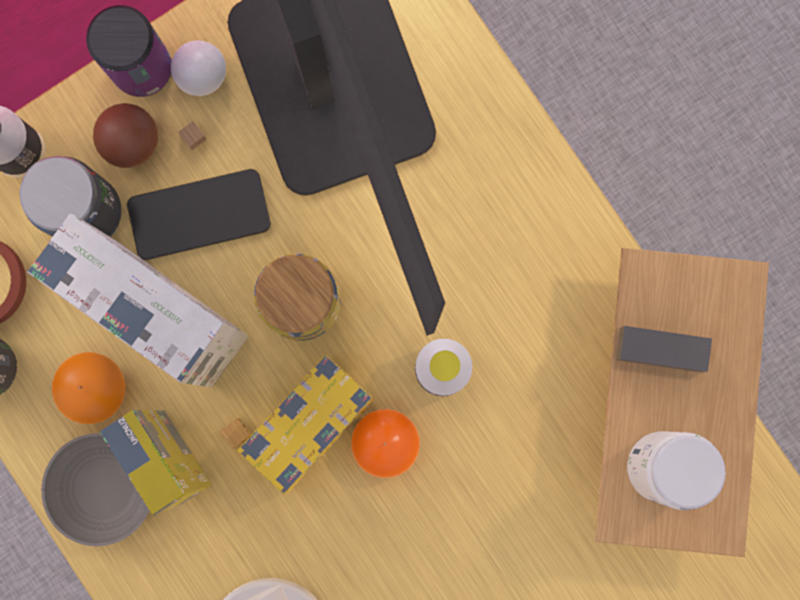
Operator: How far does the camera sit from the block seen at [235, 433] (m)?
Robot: roughly 1.48 m
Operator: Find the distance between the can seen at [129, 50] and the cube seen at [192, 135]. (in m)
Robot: roughly 0.13 m
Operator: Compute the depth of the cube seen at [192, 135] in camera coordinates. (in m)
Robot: roughly 1.50 m
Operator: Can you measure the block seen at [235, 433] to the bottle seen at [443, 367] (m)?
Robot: roughly 0.24 m
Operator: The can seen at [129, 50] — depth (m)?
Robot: roughly 1.40 m
